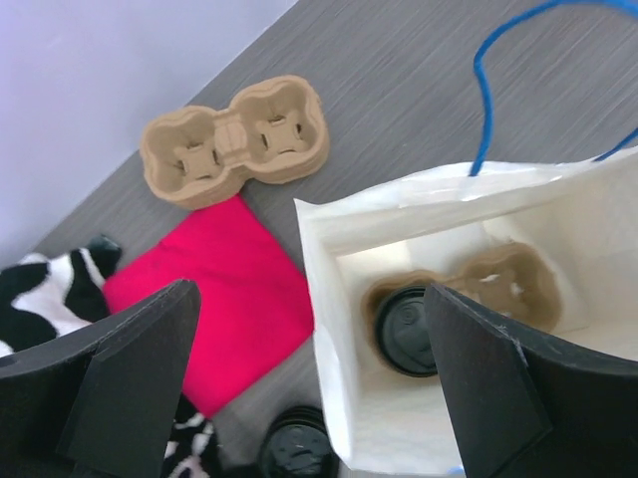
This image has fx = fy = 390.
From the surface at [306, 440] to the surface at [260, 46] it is 52 cm.
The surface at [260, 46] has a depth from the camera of 56 cm.
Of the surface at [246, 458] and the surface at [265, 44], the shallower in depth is the surface at [246, 458].
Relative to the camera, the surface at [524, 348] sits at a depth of 8 cm.
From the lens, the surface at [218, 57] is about 54 cm away.
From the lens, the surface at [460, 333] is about 11 cm away.
